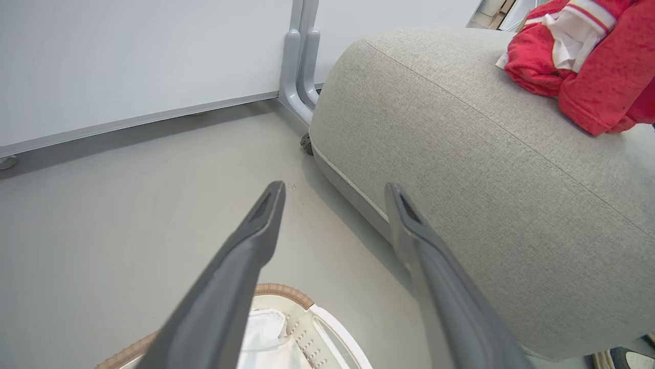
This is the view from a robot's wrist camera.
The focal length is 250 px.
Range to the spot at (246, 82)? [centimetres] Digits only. 59.6
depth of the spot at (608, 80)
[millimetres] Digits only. 258
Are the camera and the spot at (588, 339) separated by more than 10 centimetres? Yep
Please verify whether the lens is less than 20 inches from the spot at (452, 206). Yep
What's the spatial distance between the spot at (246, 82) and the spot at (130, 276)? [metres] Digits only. 0.453
